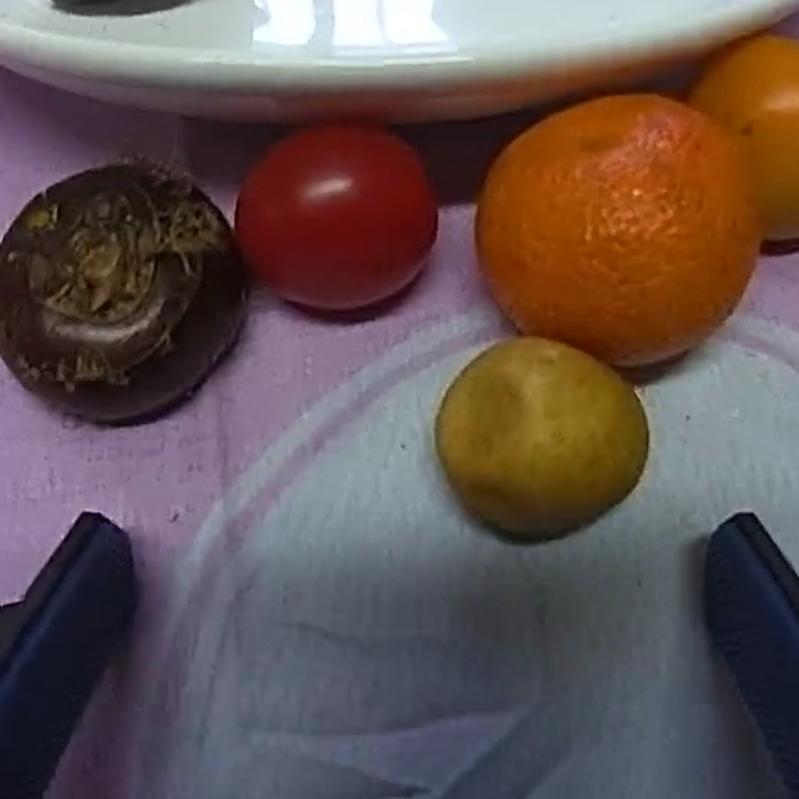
Q: Which object is smaller, the dark brown fruit @ (114, 283) or the yellow-green fruit @ (540, 434), in terms of real physical size?
A: yellow-green fruit
Q: Which way across the photo must the dark brown fruit @ (114, 283) be dragged so that it reaches the red tomato @ (339, 207)? Answer right or left.
A: right
Q: In the picture, would the yellow-green fruit @ (540, 434) be moved right or left to get to the red tomato @ (339, 207)?
A: left
